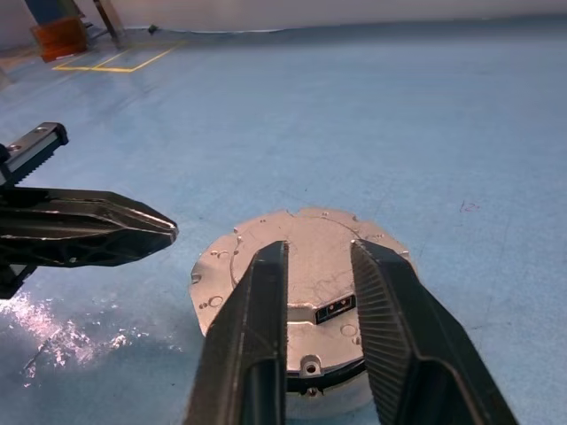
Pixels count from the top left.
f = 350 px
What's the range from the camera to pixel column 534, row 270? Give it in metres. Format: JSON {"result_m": 0.173}
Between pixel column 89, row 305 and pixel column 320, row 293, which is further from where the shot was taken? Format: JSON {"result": "pixel column 89, row 305"}
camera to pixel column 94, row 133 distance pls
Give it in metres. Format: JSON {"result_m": 0.462}
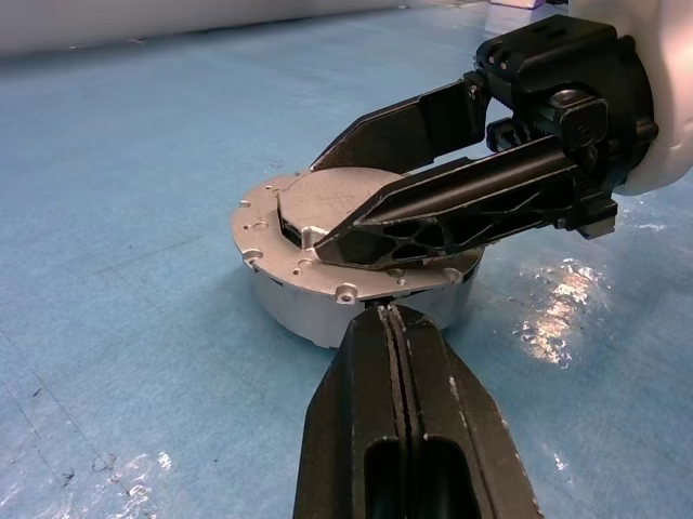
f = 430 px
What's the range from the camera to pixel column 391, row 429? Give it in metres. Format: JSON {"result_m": 0.061}
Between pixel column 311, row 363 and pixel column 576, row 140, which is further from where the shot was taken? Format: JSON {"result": "pixel column 311, row 363"}
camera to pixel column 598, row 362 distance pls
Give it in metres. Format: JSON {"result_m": 0.167}
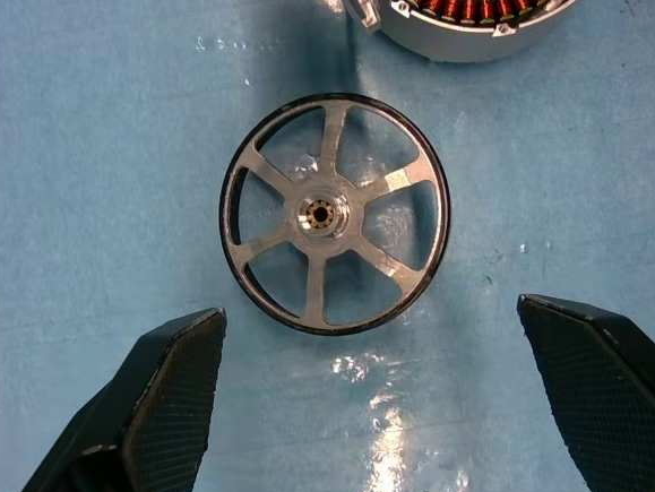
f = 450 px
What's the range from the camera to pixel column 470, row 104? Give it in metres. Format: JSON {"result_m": 0.175}
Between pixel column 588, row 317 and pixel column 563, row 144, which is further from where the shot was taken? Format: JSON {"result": "pixel column 563, row 144"}
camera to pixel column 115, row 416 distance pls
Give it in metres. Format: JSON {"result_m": 0.062}
